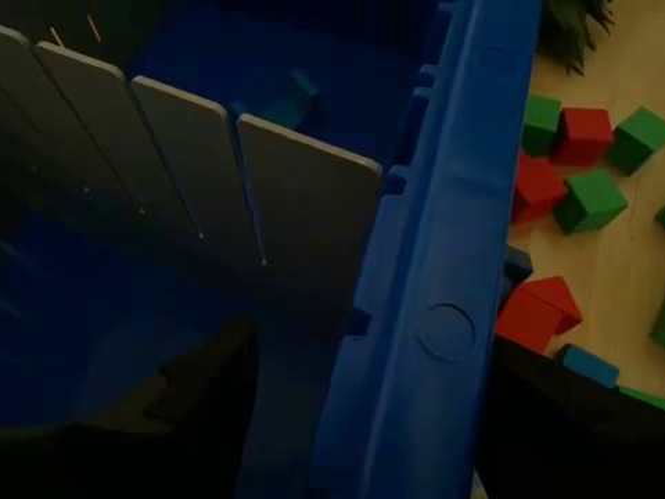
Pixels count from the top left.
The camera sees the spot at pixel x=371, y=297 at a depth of 8.3 centimetres.
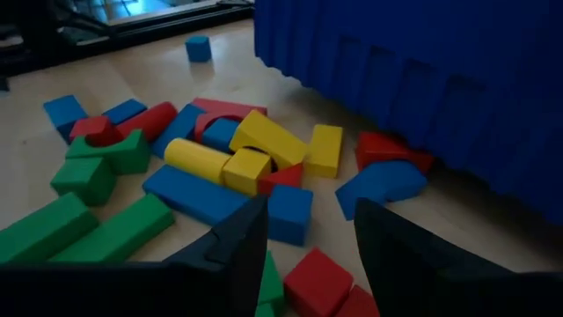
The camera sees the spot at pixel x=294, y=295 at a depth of 16.2 centimetres.
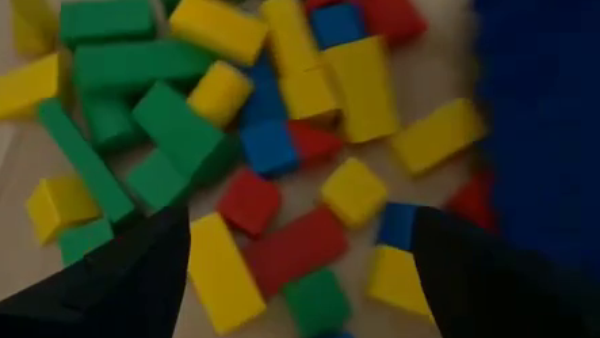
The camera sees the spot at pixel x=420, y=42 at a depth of 33.5 centimetres.
